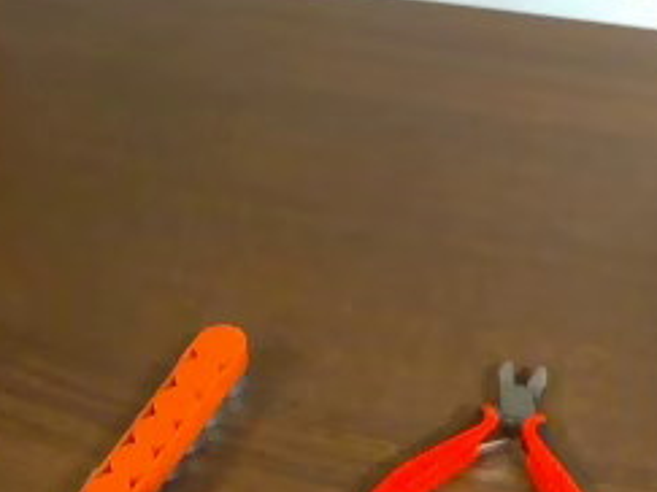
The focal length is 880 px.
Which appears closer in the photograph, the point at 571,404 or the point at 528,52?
the point at 571,404

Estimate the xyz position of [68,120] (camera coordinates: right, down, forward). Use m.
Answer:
(-0.141, -0.070, 0.510)

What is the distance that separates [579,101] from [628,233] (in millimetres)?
133

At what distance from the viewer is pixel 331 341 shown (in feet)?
1.162

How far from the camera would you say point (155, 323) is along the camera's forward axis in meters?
0.370

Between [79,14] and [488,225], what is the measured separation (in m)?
0.359

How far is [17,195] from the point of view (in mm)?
451

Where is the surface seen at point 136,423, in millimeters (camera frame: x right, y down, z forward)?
(-62, 58, 299)

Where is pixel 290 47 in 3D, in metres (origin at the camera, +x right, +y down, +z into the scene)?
(-0.022, -0.128, 0.576)

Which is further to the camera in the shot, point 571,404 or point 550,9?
point 550,9

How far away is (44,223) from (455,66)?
26.2 centimetres

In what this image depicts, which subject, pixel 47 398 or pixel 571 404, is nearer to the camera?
pixel 571 404

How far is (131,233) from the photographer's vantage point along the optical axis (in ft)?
1.382

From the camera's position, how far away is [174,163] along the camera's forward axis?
0.468 meters

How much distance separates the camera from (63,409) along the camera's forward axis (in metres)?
0.334

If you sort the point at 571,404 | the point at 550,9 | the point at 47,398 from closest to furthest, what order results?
the point at 571,404 → the point at 47,398 → the point at 550,9

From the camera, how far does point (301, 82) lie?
537 mm

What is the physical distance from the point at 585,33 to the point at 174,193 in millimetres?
304

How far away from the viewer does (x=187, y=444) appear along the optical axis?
0.298 meters

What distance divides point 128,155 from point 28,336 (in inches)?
5.46

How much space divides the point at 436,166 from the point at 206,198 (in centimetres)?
11.7

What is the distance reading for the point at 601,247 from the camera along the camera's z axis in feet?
1.289

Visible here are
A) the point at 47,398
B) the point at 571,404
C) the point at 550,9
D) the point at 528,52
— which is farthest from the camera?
the point at 550,9
